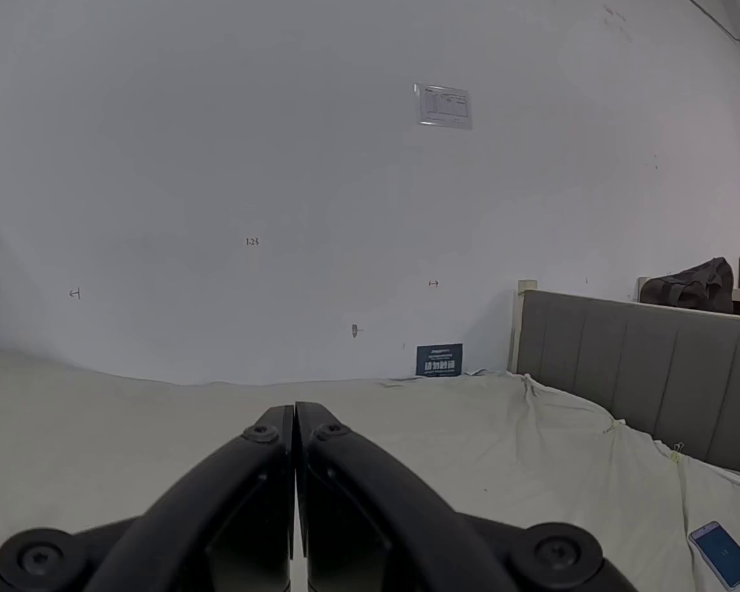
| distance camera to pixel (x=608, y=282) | 1.448 metres. |
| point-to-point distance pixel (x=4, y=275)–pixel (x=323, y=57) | 1.457 metres. |
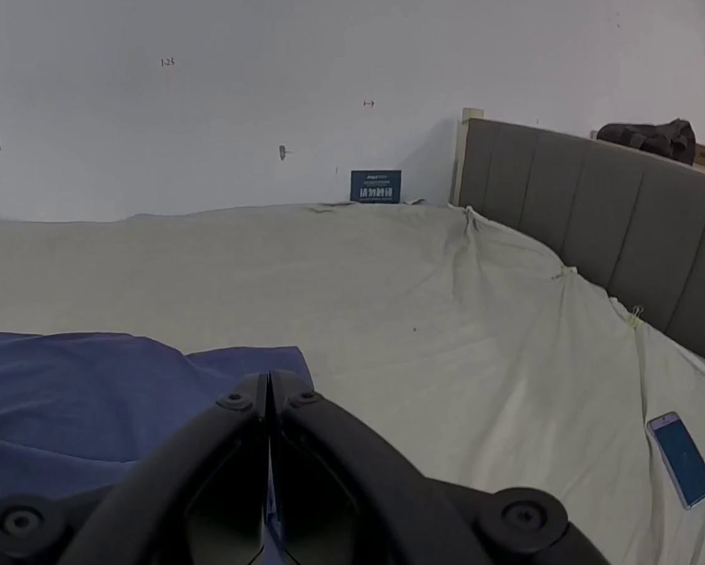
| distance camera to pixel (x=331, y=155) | 1.039 metres. |
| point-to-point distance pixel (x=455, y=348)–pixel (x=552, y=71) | 1.292 metres. |
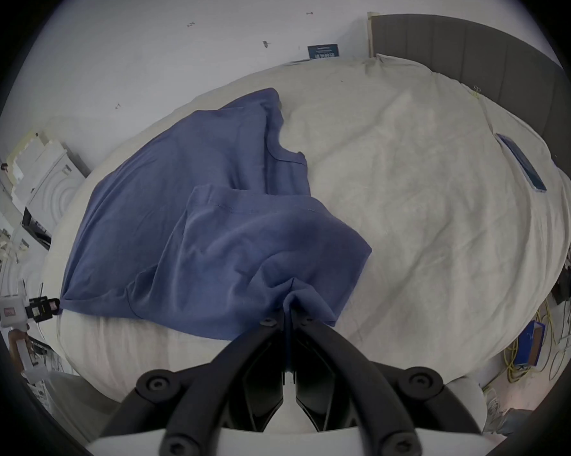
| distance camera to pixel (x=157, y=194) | 0.236 metres. |
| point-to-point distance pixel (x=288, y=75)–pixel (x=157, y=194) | 0.569 metres. |
